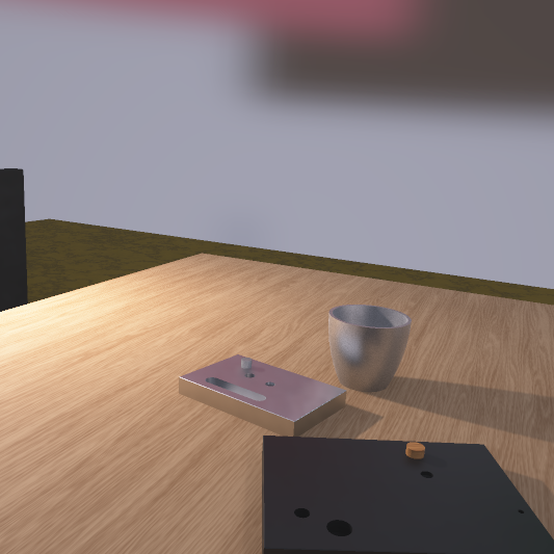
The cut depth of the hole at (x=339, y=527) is 10 mm.
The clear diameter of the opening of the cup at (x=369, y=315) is 91 mm.
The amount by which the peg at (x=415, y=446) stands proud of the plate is 8 mm.
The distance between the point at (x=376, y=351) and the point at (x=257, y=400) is 148 mm.
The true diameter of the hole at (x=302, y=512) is 12 mm.
